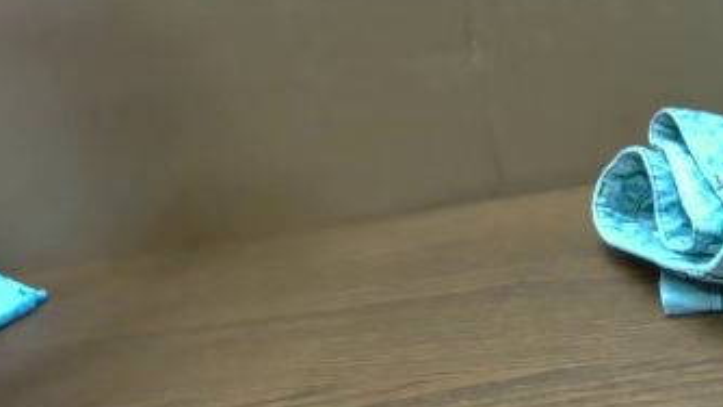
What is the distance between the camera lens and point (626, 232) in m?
0.467

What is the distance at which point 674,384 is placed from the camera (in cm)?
35.2

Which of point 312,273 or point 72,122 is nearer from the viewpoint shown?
point 312,273

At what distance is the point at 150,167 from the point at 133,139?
32mm

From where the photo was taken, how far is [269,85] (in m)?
0.648

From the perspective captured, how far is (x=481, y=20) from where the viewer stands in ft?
1.880

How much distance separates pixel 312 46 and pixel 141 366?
0.961 ft

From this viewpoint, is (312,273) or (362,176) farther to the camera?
(362,176)

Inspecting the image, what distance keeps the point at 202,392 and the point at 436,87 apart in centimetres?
30.9

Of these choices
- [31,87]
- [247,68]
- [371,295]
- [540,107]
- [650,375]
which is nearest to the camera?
[650,375]

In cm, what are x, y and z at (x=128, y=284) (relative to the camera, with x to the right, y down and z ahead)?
(-22.0, 7.9, 71.9)

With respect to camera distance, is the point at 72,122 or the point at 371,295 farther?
the point at 72,122

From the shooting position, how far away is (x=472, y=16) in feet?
1.879

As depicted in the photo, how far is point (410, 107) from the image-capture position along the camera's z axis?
626 millimetres

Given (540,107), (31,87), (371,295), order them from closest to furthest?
1. (371,295)
2. (540,107)
3. (31,87)

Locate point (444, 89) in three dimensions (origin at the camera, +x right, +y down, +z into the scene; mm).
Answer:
(74, -99, 610)

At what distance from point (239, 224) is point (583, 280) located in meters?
0.381

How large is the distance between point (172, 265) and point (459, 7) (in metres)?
0.377

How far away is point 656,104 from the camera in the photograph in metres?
0.567

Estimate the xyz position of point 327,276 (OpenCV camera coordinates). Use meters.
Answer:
(-0.025, 0.061, 0.600)

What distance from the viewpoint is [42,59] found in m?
0.696

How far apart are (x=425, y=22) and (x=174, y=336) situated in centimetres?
32.6

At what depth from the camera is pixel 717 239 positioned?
0.378 meters
